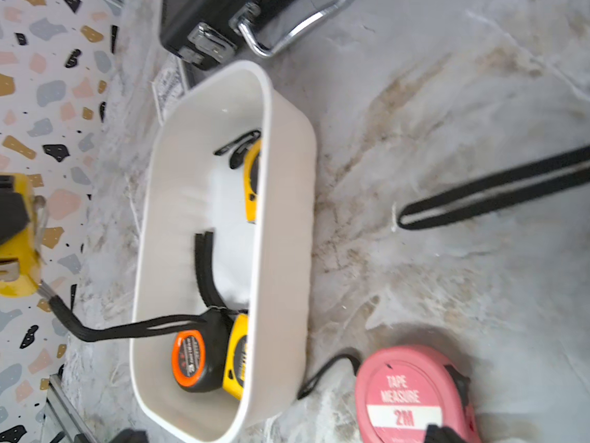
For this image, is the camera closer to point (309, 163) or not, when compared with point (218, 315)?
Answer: Yep
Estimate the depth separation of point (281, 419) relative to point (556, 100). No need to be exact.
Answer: Roughly 3 inches.
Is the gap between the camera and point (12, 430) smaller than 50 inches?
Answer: Yep
